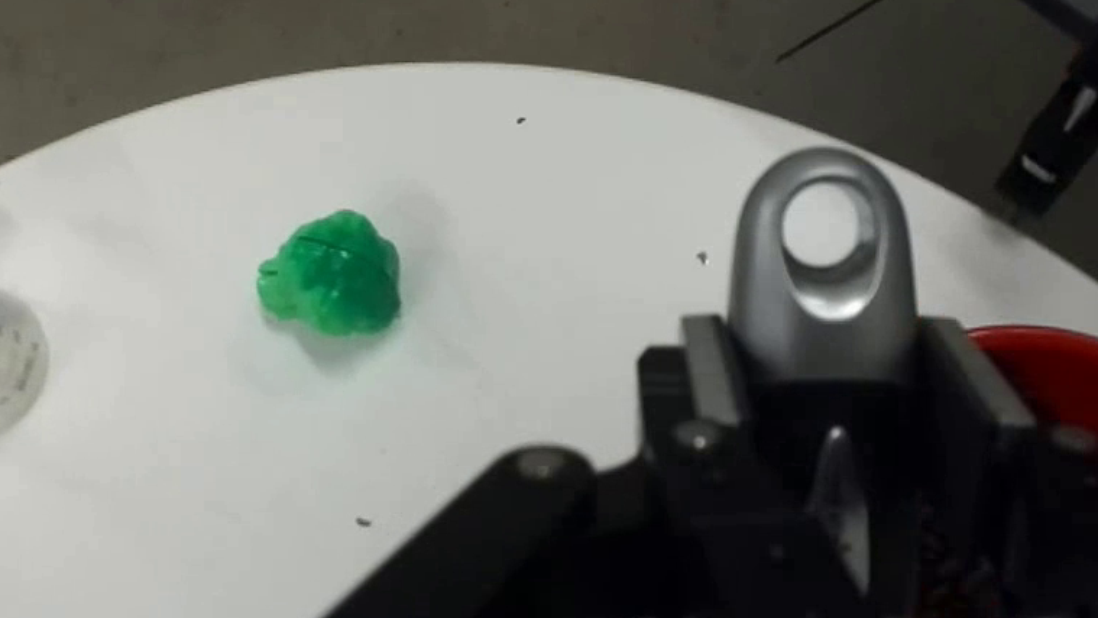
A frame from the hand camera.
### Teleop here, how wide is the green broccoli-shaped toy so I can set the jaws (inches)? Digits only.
2.3

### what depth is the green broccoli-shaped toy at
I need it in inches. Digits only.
16.4

